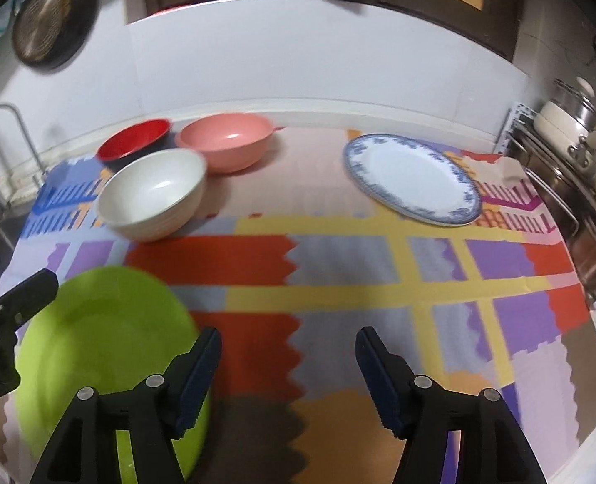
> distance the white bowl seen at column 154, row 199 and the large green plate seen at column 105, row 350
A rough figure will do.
Approximately 182 millimetres.
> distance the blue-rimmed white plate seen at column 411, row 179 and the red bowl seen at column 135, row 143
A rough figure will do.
Approximately 420 millimetres.
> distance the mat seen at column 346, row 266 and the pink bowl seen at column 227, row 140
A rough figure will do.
Approximately 254 millimetres.
